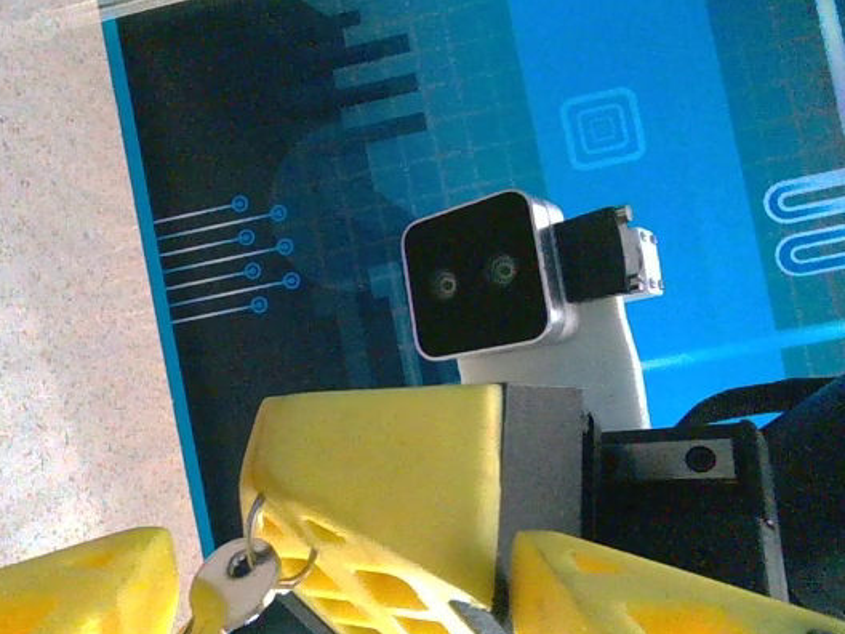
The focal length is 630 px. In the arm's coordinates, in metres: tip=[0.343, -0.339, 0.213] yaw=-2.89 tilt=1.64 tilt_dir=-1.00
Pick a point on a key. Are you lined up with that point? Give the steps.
Key: pixel (231, 593)
Going straight down, the gripper lands at: (341, 561)
Offset right in the picture ≈ 0.003 m
Offset up in the picture ≈ 0.003 m
Picture right, in the arm's axes = (cos(yaw), sin(yaw)) = (cos(-2.89), sin(-2.89)) = (-0.969, -0.249)
Picture up, in the arm's axes = (-sin(yaw), cos(yaw)) = (0.249, -0.969)
Move = offset right × picture right + offset up × picture up = 0.003 × (-0.969, -0.249) + 0.003 × (0.249, -0.969) = (-0.002, -0.004) m
Target = tip + move = (0.343, -0.339) + (-0.002, -0.004) = (0.341, -0.343) m
Distance to move = √((-0.002)² + (-0.004)²) = 0.004 m
Lined up (within 0.02 m)? 0.004 < 0.02, so yes
